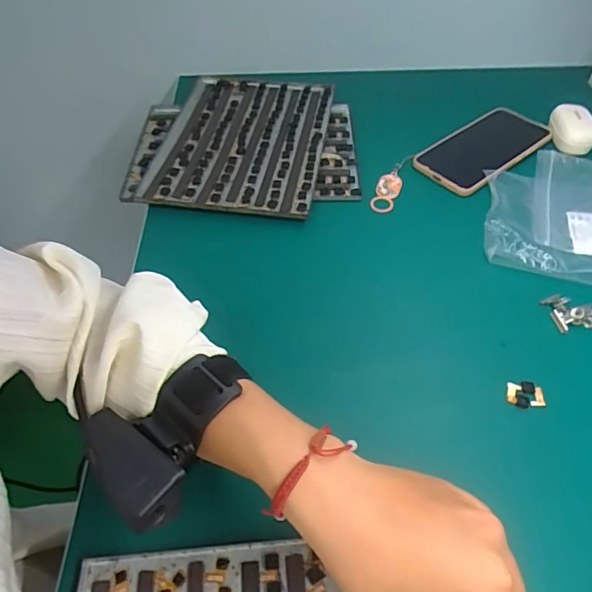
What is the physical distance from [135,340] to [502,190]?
0.40 meters

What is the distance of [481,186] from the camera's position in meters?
0.51

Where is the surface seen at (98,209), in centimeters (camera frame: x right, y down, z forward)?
(-31.5, -13.8, 78.9)

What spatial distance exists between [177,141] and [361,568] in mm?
476

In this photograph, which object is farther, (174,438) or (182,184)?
(182,184)

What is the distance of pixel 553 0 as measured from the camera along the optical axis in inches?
29.97

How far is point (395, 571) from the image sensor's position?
0.22 m

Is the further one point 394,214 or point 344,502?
point 394,214

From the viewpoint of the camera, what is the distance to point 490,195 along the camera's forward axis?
50.7 centimetres

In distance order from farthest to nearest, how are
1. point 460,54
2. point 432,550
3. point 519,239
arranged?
point 460,54 > point 519,239 > point 432,550

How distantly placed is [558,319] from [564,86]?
0.43 m

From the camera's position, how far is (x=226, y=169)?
52.0 cm

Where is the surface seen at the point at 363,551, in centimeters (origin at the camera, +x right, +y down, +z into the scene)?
(3.1, 11.6, 22.7)

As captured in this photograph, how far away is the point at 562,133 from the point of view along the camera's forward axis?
543 mm

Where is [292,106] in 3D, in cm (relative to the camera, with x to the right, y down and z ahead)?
(-0.5, -22.8, 59.3)

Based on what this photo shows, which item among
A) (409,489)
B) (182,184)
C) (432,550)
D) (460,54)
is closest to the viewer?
(432,550)

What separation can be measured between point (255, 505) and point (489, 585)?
13.5 cm

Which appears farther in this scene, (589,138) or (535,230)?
(589,138)

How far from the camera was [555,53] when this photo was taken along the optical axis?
886 millimetres

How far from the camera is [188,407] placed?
0.873ft

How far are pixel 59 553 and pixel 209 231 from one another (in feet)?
1.01

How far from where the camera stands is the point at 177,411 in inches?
10.67

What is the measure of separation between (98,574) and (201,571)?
0.06 m
